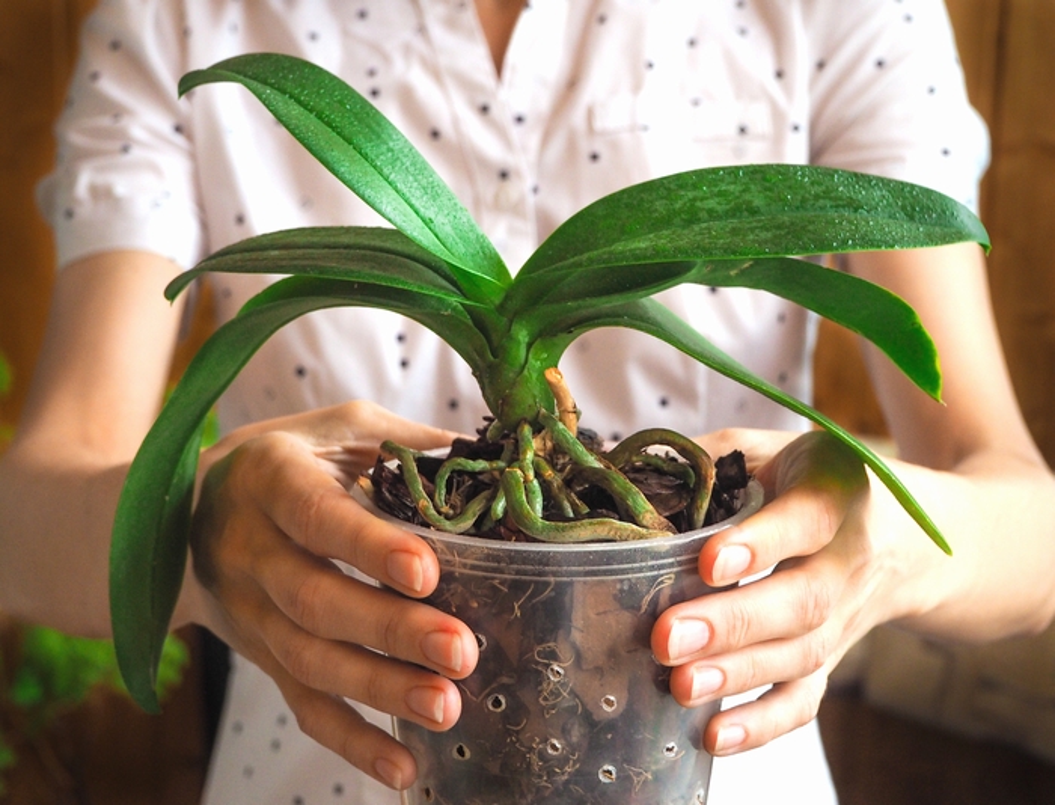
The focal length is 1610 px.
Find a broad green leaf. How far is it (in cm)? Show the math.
Position in the image: (752, 219)
Edges: (540, 246), (965, 210)
Span in the image = √((965 − 540)² + (246 − 210)²) = 427 px
Actual span ≈ 12.4 cm
Depth = focal length × actual span / span in the image = 1610 × 12.4 / 427 = 46.8 cm
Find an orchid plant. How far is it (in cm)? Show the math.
Position in the image: (520, 320)
Edges: (159, 416), (978, 223)
Span in the image = √((978 − 159)² + (416 − 223)²) = 841 px
Actual span ≈ 25.8 cm
Depth = focal length × actual span / span in the image = 1610 × 25.8 / 841 = 49.4 cm
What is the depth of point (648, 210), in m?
0.483
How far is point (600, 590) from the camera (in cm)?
46.1
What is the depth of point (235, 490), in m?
0.552
